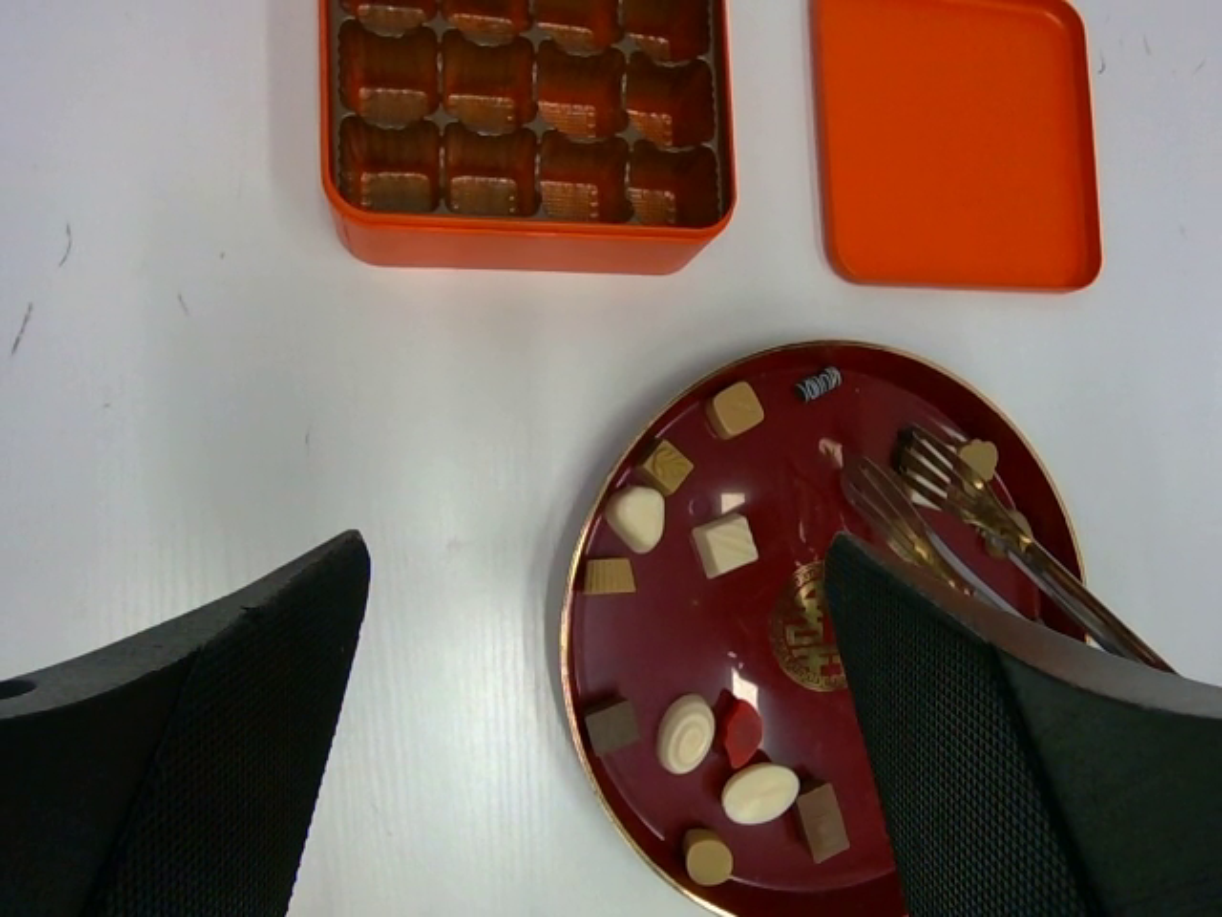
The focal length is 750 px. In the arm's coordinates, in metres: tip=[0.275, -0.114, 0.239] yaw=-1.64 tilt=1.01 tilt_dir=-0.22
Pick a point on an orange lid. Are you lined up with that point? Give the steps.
Orange lid: pixel (957, 134)
Where the gripper would land if lowered vertically: (491, 549)
Gap right in the image ≈ 0.274 m
Gap up in the image ≈ 0.248 m
Image right, in the arm's axes = (cos(yaw), sin(yaw)) = (cos(-1.64), sin(-1.64)) = (-0.069, -0.998)
Image up, in the arm's axes = (-sin(yaw), cos(yaw)) = (0.998, -0.069)
Move = gap right * image right + gap up * image up = 0.274 * (-0.069, -0.998) + 0.248 * (0.998, -0.069) = (0.229, -0.291) m
New position = tip + move = (0.275, -0.114) + (0.229, -0.291) = (0.504, -0.405) m
Distance to move = sqrt(0.229^2 + (-0.291)^2) = 0.370 m
Lined up (within 0.02 m)? 0.370 >= 0.02, so no
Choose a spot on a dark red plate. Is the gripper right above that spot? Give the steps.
Dark red plate: pixel (722, 639)
Where the gripper would land if lowered vertically: (491, 549)
Gap right in the image ≈ 0.119 m
Gap up in the image ≈ -0.046 m
Image right, in the arm's axes = (cos(yaw), sin(yaw)) = (cos(-1.64), sin(-1.64)) = (-0.069, -0.998)
Image up, in the arm's axes = (-sin(yaw), cos(yaw)) = (0.998, -0.069)
Move = gap right * image right + gap up * image up = 0.119 * (-0.069, -0.998) + (-0.046) * (0.998, -0.069) = (-0.054, -0.116) m
New position = tip + move = (0.275, -0.114) + (-0.054, -0.116) = (0.221, -0.230) m
Distance to move = sqrt((-0.054)^2 + (-0.116)^2) = 0.128 m
Lined up (within 0.02 m)? 0.128 >= 0.02, so no
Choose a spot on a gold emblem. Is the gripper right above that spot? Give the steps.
Gold emblem: pixel (804, 648)
Where the gripper would land if lowered vertically: (491, 549)
Gap right in the image ≈ 0.166 m
Gap up in the image ≈ -0.053 m
Image right, in the arm's axes = (cos(yaw), sin(yaw)) = (cos(-1.64), sin(-1.64)) = (-0.069, -0.998)
Image up, in the arm's axes = (-sin(yaw), cos(yaw)) = (0.998, -0.069)
Move = gap right * image right + gap up * image up = 0.166 * (-0.069, -0.998) + (-0.053) * (0.998, -0.069) = (-0.064, -0.162) m
New position = tip + move = (0.275, -0.114) + (-0.064, -0.162) = (0.211, -0.276) m
Distance to move = sqrt((-0.064)^2 + (-0.162)^2) = 0.174 m
Lined up (within 0.02 m)? 0.174 >= 0.02, so no
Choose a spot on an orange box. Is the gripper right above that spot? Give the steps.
Orange box: pixel (392, 186)
Where the gripper would land if lowered vertically: (491, 549)
Gap right in the image ≈ -0.051 m
Gap up in the image ≈ 0.176 m
Image right, in the arm's axes = (cos(yaw), sin(yaw)) = (cos(-1.64), sin(-1.64)) = (-0.069, -0.998)
Image up, in the arm's axes = (-sin(yaw), cos(yaw)) = (0.998, -0.069)
Move = gap right * image right + gap up * image up = -0.051 * (-0.069, -0.998) + 0.176 * (0.998, -0.069) = (0.179, 0.039) m
New position = tip + move = (0.275, -0.114) + (0.179, 0.039) = (0.454, -0.075) m
Distance to move = sqrt(0.179^2 + 0.039^2) = 0.183 m
Lined up (within 0.02 m)? 0.183 >= 0.02, so no
